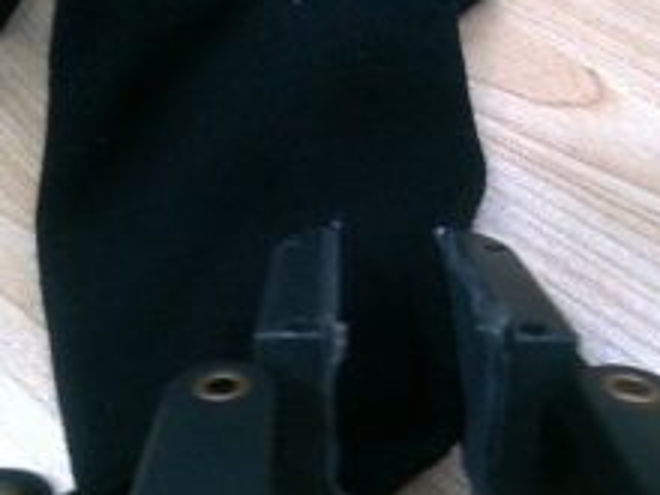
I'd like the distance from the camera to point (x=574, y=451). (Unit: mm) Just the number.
68

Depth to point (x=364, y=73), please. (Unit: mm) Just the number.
103

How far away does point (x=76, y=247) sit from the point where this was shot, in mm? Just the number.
101

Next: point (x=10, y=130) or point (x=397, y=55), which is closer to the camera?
point (x=397, y=55)

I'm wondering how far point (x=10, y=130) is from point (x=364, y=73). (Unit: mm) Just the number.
76

